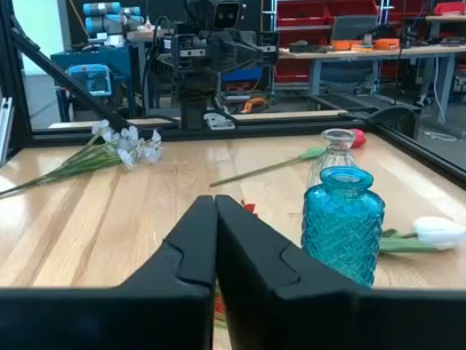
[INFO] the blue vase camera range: 246 mm
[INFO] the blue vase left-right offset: 97 mm to the right
